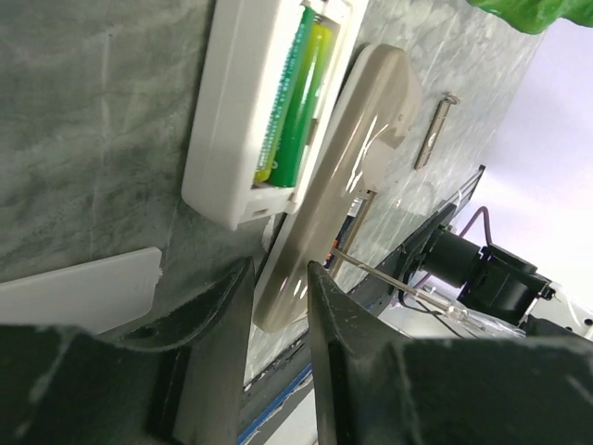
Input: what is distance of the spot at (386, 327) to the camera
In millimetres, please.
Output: Approximately 81 millimetres.
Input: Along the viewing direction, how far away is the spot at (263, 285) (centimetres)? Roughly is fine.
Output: Approximately 16 centimetres.
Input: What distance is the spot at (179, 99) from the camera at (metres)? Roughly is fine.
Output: Approximately 0.09 metres.
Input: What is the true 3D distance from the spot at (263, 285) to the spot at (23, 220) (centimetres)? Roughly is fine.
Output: Approximately 10 centimetres.
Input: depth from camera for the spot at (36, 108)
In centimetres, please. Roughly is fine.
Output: Approximately 7 centimetres.
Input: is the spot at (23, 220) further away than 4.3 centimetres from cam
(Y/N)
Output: Y.
